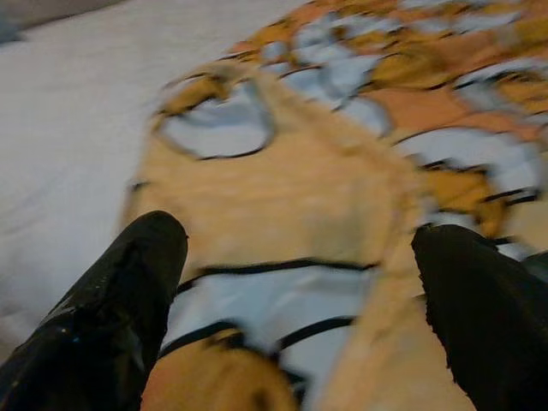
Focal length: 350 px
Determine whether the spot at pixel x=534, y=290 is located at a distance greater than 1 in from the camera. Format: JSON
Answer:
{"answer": true}
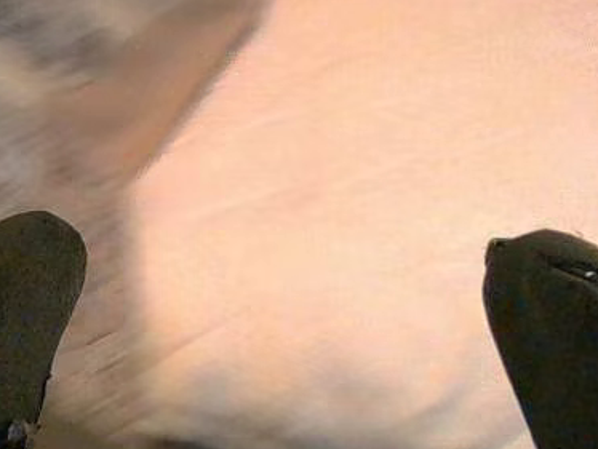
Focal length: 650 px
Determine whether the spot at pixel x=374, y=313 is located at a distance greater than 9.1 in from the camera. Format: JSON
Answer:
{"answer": true}
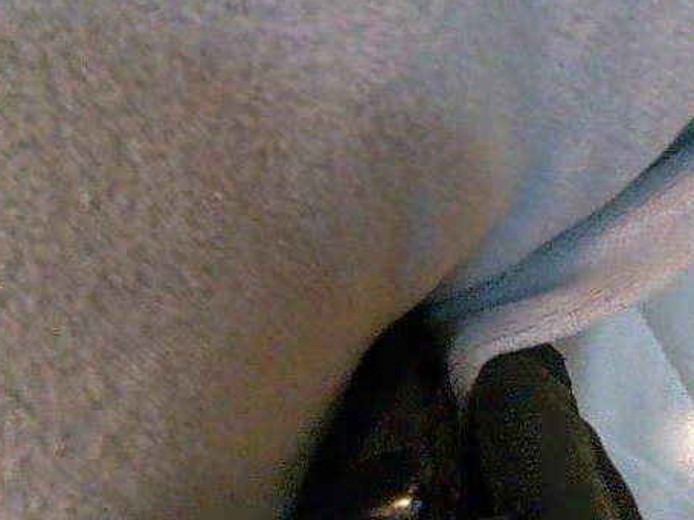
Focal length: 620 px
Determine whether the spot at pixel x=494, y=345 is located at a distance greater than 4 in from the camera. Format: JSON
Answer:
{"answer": false}
